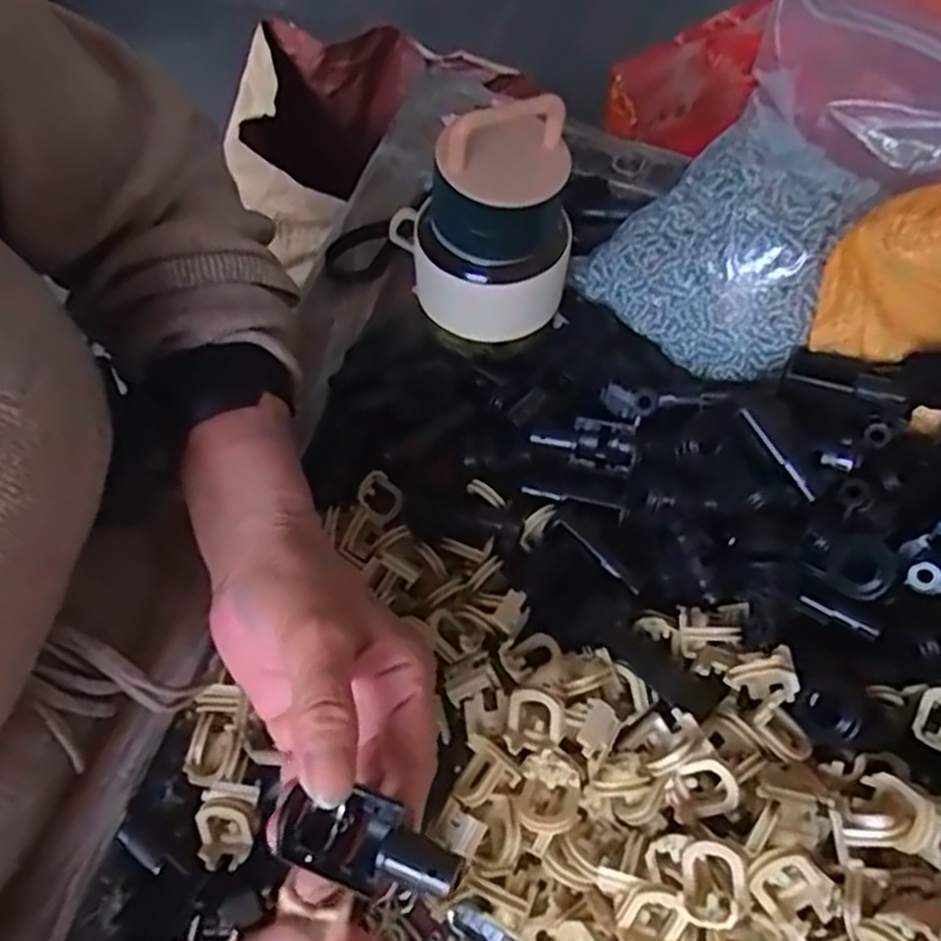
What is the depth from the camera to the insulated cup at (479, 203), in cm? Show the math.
Opposite edges: (490, 106), (490, 344)
True size across the view ≈ 11.5 cm
Apparent size = 344 - 106 = 238 px
Focal length ≈ 760 px
Distance = focal length · true size / apparent size = 760 · 11.5 / 238 = 36.7 cm
